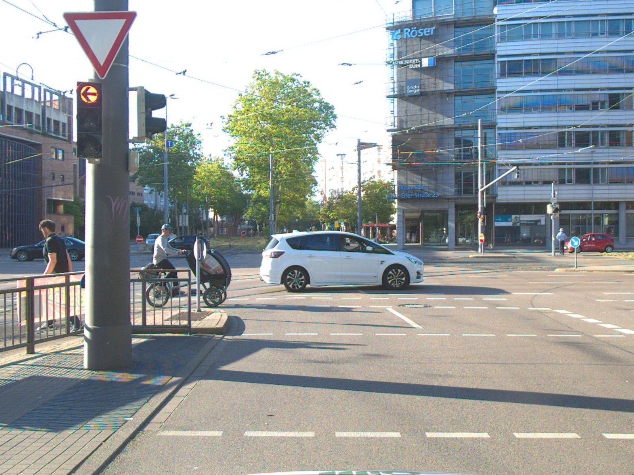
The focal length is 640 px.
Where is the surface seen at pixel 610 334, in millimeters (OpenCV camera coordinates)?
(4708, 1488, 10129)

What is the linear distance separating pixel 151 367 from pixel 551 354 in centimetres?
511

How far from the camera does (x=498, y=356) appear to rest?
8.20m

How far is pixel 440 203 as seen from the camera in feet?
207

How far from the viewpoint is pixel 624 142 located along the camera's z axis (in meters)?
58.2

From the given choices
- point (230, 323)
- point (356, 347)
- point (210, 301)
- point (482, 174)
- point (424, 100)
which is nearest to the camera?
point (356, 347)

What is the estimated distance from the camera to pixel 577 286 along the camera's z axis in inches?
738

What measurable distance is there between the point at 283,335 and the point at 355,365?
2.49 meters

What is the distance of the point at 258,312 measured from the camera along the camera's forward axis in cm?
1296

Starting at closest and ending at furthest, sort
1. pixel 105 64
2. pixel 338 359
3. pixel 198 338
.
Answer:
pixel 105 64 → pixel 338 359 → pixel 198 338

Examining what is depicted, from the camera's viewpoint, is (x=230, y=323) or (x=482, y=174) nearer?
(x=230, y=323)

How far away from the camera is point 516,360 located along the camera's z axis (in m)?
8.00

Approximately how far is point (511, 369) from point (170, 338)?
16.0 ft

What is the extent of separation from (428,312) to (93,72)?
26.7 ft

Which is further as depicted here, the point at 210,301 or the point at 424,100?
the point at 424,100

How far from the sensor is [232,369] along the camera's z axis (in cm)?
751

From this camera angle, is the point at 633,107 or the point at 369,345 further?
the point at 633,107

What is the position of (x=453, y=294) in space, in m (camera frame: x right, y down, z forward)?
(3.60, 1.43, 16.72)

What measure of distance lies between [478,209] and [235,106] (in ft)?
98.0

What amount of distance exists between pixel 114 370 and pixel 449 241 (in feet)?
188

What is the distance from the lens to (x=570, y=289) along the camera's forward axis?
1805 cm

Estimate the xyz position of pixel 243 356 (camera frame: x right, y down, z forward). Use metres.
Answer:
(-0.94, 1.46, 8.25)

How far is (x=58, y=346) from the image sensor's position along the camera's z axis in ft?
29.9
